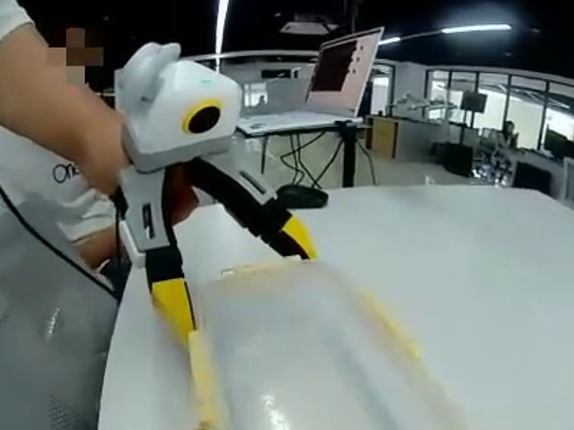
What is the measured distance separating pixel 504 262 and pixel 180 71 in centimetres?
45.0

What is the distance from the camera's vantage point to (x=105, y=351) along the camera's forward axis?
25.2 cm

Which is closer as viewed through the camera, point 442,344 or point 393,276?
point 442,344

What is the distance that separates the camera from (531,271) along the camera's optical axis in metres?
0.333

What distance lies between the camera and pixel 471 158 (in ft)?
14.044

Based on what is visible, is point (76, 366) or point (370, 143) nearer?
point (76, 366)

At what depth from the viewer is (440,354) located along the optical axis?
0.214 meters

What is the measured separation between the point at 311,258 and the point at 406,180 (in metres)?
3.873

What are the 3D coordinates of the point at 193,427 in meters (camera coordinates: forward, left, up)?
(0.166, 0.072, -0.141)

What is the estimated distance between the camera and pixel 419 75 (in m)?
5.656

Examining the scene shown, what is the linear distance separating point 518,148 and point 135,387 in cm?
557.0

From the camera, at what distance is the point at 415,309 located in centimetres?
27.3

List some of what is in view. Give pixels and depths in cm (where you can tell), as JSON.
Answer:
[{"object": "container", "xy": [310, 403]}, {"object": "grey chair", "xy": [0, 396]}, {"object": "open laptop", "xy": [345, 72], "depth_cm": 71.3}]

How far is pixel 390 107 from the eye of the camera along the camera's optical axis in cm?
543.9

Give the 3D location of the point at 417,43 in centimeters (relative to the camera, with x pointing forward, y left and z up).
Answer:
(523.4, -246.1, 378.3)

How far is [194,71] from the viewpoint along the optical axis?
0.177 metres

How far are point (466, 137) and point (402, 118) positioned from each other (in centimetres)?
118.2

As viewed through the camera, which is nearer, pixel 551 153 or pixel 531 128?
pixel 551 153
